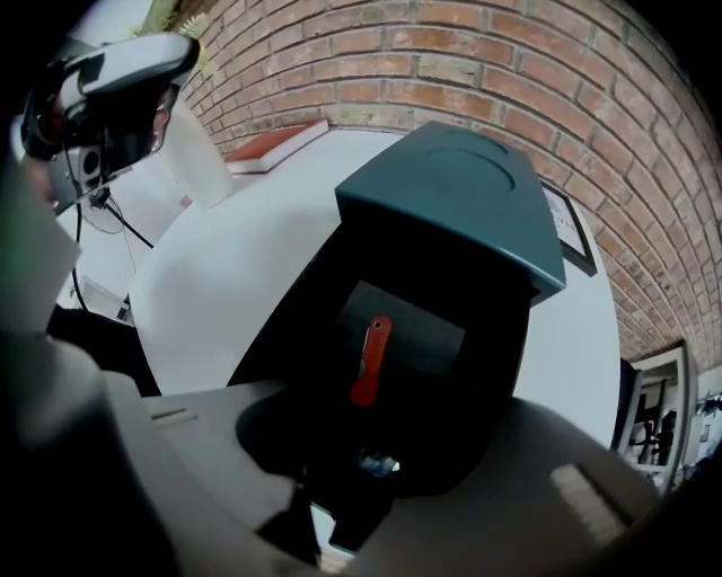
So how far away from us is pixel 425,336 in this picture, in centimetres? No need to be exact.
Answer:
Approximately 13 centimetres.
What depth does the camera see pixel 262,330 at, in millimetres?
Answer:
79 millimetres from the camera.
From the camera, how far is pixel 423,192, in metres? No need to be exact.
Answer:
The camera is 0.10 metres from pixel 423,192.
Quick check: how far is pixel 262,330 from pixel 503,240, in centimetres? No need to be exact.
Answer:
Looks like 14 centimetres.
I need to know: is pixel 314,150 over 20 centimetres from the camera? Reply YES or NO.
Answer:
YES
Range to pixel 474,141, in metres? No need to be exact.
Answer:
I'd estimate 0.15 metres.
